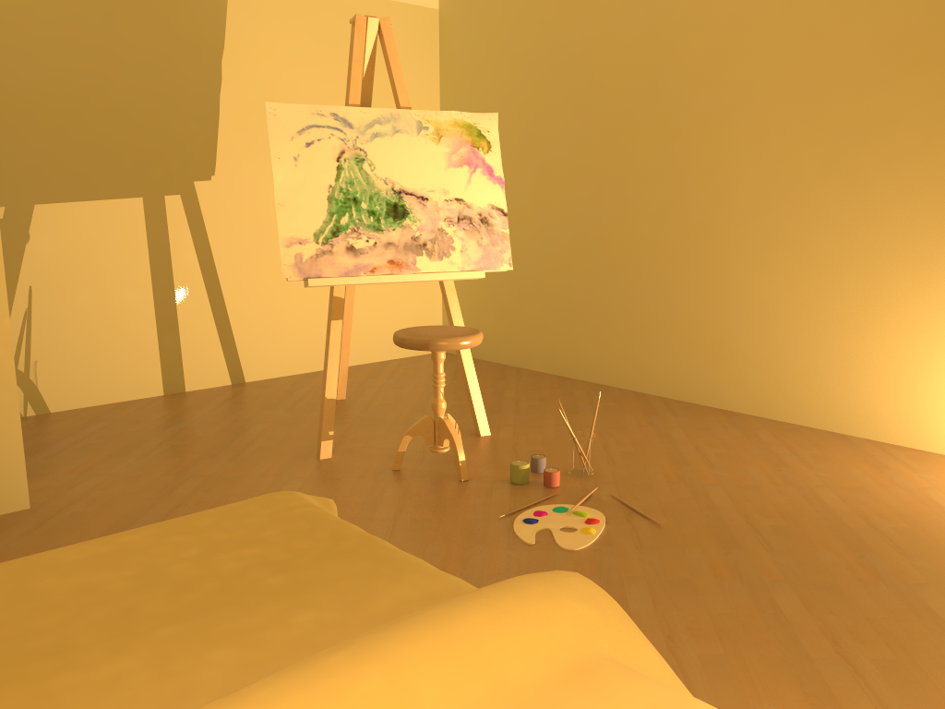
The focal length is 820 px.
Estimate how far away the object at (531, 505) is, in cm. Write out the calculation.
Endpoints: (499, 517), (556, 494)
Real size ~ 21.5 cm
Size in the image = sqrt((556 - 499)**2 + (517 - 494)**2) = 61 px
Distance from the camera = focal length * real size / size in the image = 820 * 21.5 / 61 = 289.0 cm
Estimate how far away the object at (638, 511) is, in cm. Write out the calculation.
Endpoints: (610, 495), (661, 526)
Real size ~ 20.3 cm
Size in the image = sqrt((661 - 610)**2 + (526 - 495)**2) = 60 px
Distance from the camera = focal length * real size / size in the image = 820 * 20.3 / 60 = 277.4 cm
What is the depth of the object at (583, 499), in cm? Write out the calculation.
Endpoints: (569, 512), (596, 487)
Real size ~ 12.9 cm
Size in the image = sqrt((596 - 569)**2 + (512 - 487)**2) = 37 px
Distance from the camera = focal length * real size / size in the image = 820 * 12.9 / 37 = 285.9 cm
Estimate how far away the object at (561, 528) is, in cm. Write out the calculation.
Endpoints: (514, 520), (603, 530)
Real size ~ 29.4 cm
Size in the image = sqrt((603 - 514)**2 + (530 - 520)**2) = 90 px
Distance from the camera = focal length * real size / size in the image = 820 * 29.4 / 90 = 267.9 cm
